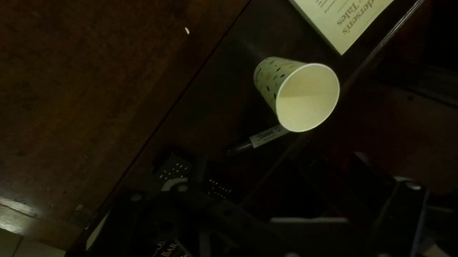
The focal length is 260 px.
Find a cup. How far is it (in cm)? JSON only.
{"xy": [298, 86], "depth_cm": 38.5}
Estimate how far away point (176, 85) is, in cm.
38.4
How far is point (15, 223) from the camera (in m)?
0.423
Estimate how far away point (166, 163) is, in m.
0.410
